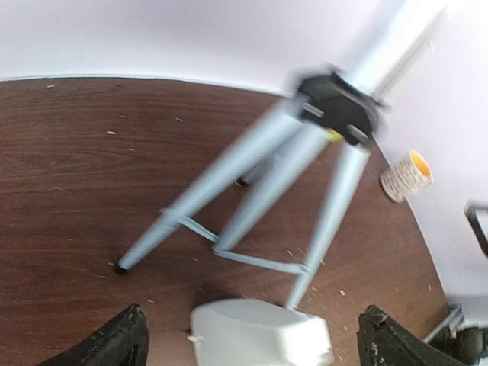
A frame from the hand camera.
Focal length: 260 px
| Wrist-cam up/down from the gripper axis toward the metronome | down |
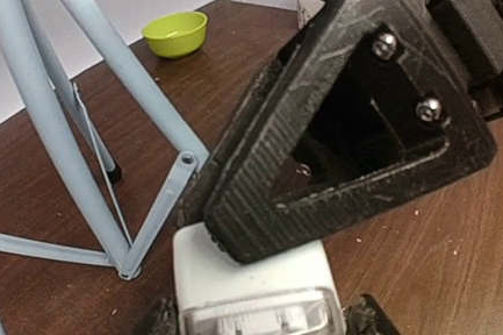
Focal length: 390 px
| Wrist-cam up/down from the gripper axis toward the metronome | up |
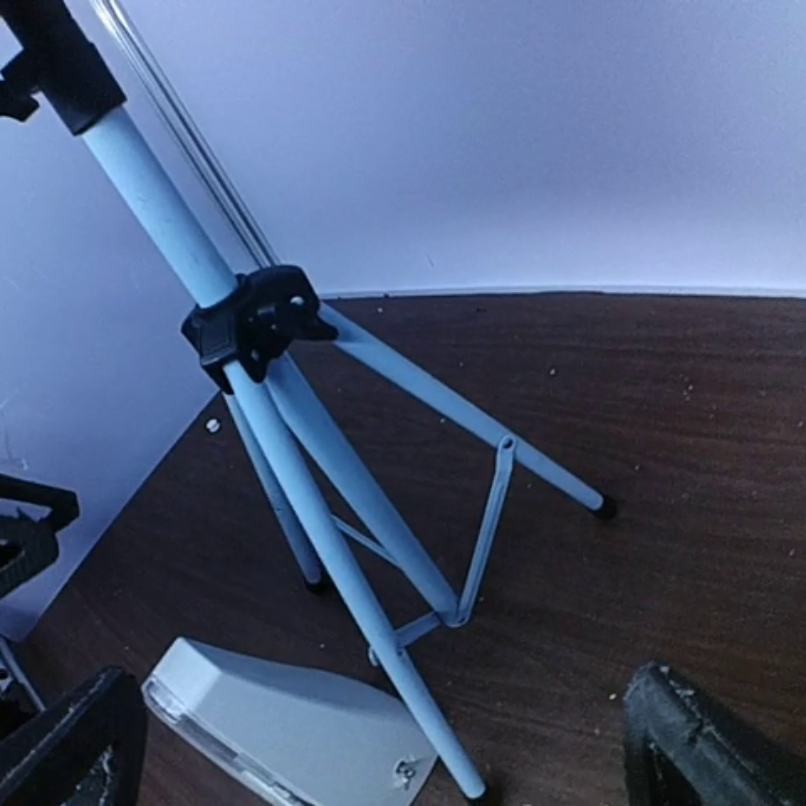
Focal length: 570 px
| Wrist-cam up/down from the gripper axis toward the metronome @ 282,727 | down |
